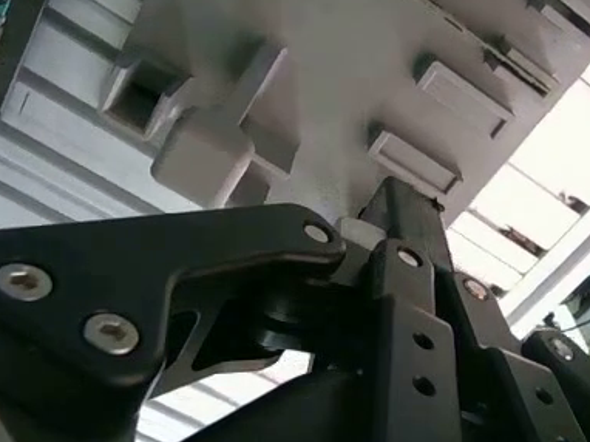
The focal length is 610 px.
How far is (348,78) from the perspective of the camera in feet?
1.12

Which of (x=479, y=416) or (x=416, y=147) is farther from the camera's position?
(x=416, y=147)

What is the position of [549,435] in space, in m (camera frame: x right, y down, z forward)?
(0.036, 0.030, 0.082)

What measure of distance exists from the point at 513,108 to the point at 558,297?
14.5cm

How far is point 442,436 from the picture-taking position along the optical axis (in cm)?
7.5

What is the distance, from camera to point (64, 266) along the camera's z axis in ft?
0.28

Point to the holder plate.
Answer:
(331, 17)

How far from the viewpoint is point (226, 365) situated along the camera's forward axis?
0.11 meters

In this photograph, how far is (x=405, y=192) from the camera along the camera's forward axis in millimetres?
161

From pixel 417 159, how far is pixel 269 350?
25.4cm

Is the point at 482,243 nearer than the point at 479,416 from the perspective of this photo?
No

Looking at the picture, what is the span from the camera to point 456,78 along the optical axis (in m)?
0.32

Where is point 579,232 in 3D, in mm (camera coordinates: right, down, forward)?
(183, 7, 377)

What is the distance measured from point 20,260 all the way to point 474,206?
332 millimetres

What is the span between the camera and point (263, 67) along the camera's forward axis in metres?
0.30

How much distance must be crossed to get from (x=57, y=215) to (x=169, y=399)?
0.553 ft

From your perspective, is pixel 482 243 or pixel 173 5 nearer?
pixel 173 5

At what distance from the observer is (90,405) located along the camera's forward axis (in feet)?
0.24
